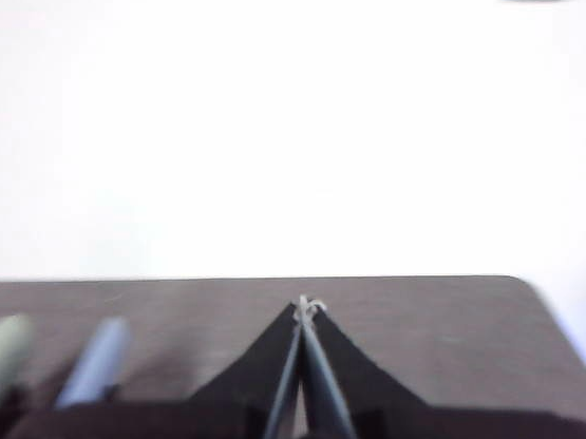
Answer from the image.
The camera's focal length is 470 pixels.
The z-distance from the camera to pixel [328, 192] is 79.0 centimeters.
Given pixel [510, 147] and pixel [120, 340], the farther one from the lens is pixel [510, 147].
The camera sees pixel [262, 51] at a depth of 69.3 centimeters.
